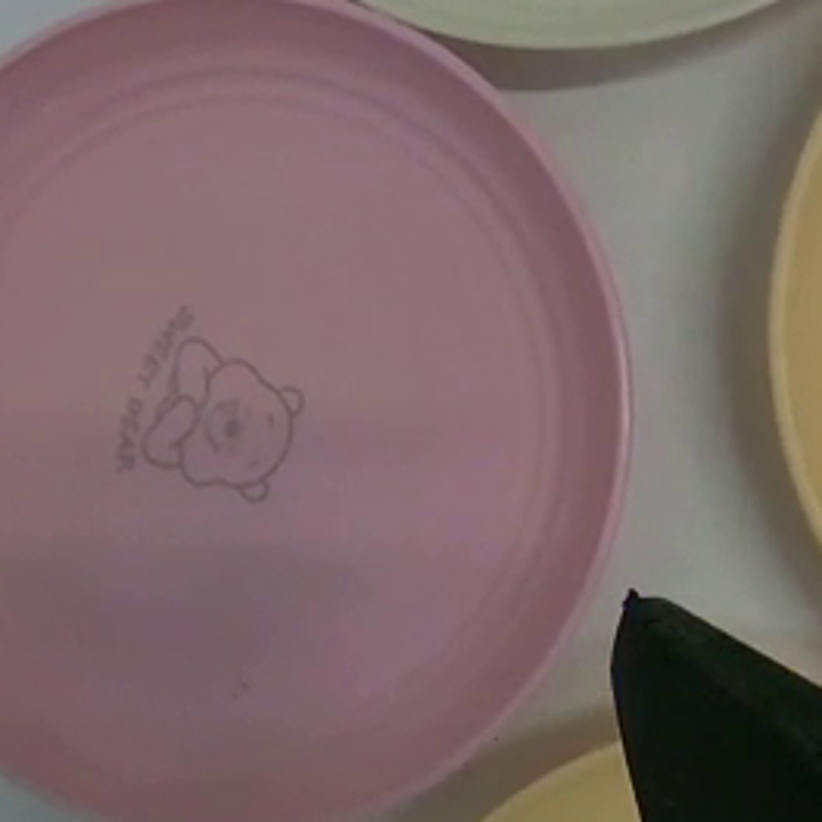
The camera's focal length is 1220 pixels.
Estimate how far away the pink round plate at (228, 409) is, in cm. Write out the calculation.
True size ≈ 19.8 cm
Edges: (40, 36), (416, 788)
Apparent size = √((416 - 40)² + (788 - 36)²) = 841 px
Depth = focal length · true size / apparent size = 1220 · 19.8 / 841 = 28.7 cm
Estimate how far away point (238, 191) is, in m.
0.30
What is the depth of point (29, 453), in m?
0.32
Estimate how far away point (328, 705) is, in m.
0.29
